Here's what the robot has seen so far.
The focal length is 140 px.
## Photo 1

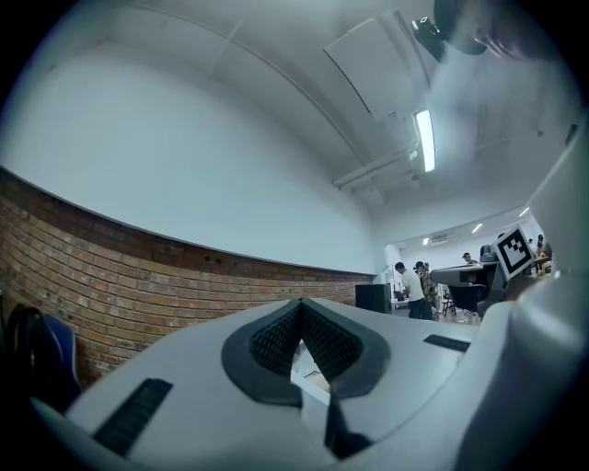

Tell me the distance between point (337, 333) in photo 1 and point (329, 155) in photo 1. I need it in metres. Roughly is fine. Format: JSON {"value_m": 2.5}
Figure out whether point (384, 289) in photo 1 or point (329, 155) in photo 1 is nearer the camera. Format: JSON {"value": "point (384, 289) in photo 1"}
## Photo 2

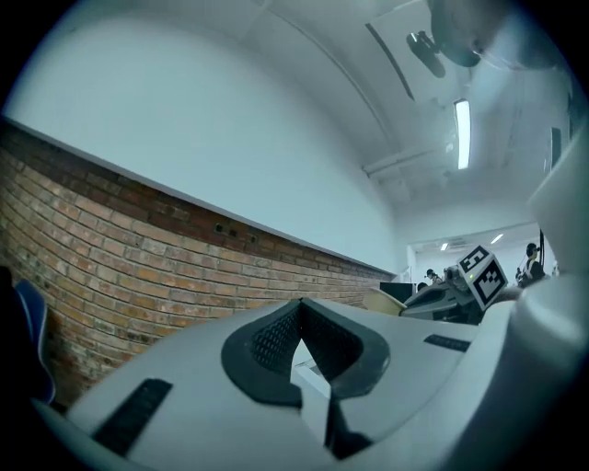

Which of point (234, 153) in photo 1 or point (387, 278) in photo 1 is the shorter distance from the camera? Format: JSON {"value": "point (234, 153) in photo 1"}
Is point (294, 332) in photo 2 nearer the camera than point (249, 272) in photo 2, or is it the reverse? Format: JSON {"value": "point (294, 332) in photo 2"}
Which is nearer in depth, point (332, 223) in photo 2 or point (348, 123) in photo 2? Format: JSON {"value": "point (332, 223) in photo 2"}
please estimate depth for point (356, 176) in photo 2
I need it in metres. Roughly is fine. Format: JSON {"value_m": 1.7}
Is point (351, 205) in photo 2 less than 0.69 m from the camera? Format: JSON {"value": false}
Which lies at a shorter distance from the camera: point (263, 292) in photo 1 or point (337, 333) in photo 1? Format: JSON {"value": "point (337, 333) in photo 1"}
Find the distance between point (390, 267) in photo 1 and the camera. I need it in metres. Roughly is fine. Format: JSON {"value_m": 3.6}
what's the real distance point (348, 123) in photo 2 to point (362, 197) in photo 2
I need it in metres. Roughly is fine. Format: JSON {"value_m": 1.1}
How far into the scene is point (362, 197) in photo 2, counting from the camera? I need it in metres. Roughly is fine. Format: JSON {"value_m": 1.7}
